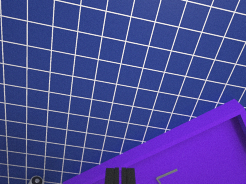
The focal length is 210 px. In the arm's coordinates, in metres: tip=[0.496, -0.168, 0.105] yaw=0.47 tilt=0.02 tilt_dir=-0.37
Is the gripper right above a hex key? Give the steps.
Hex key: pixel (164, 174)
Going straight down, the gripper lands at: (118, 63)
Gap right in the image ≈ 0.069 m
Gap up in the image ≈ -0.173 m
Image right, in the arm's axes = (cos(yaw), sin(yaw)) = (cos(0.47), sin(0.47)) = (0.892, 0.453)
Image up, in the arm's axes = (-sin(yaw), cos(yaw)) = (-0.453, 0.892)
Move = gap right * image right + gap up * image up = 0.069 * (0.892, 0.453) + (-0.173) * (-0.453, 0.892) = (0.140, -0.123) m
Target = tip + move = (0.496, -0.168) + (0.140, -0.123) = (0.636, -0.291) m
Length of the move = sqrt(0.140^2 + (-0.123)^2) = 0.186 m
Lined up (within 0.02 m)? 0.186 >= 0.02, so no
